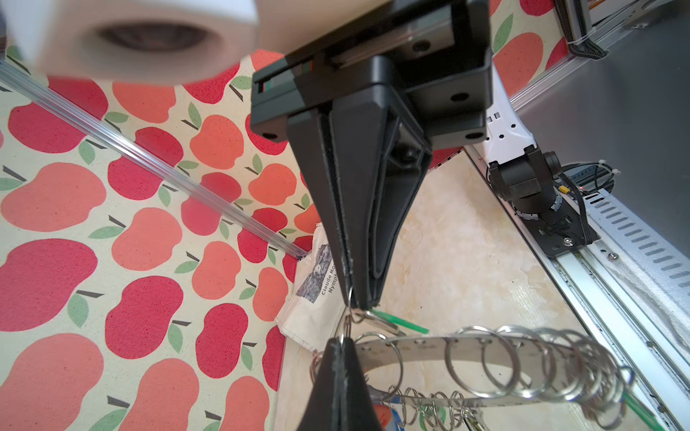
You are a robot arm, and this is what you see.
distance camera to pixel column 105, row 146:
70.4 centimeters
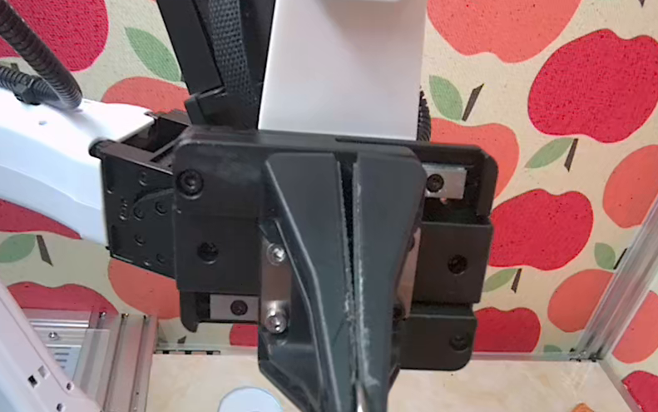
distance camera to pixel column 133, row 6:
61.3 centimeters
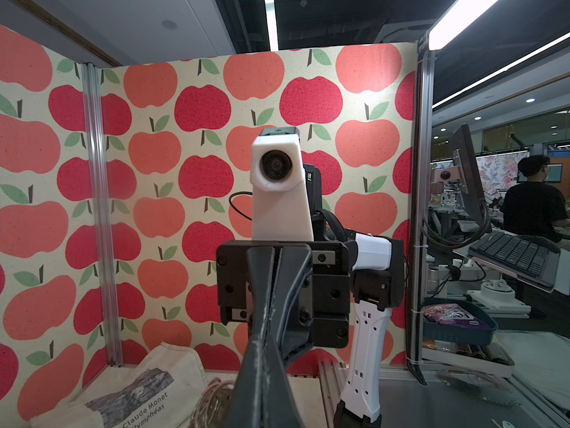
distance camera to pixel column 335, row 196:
77.6 centimeters
